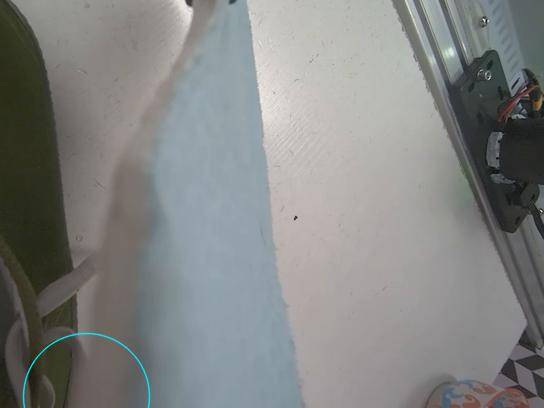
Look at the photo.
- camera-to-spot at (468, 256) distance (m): 0.375
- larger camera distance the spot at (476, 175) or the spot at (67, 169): spot at (476, 175)
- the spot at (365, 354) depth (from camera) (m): 0.321
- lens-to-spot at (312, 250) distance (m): 0.267
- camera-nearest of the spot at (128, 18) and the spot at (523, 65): spot at (128, 18)
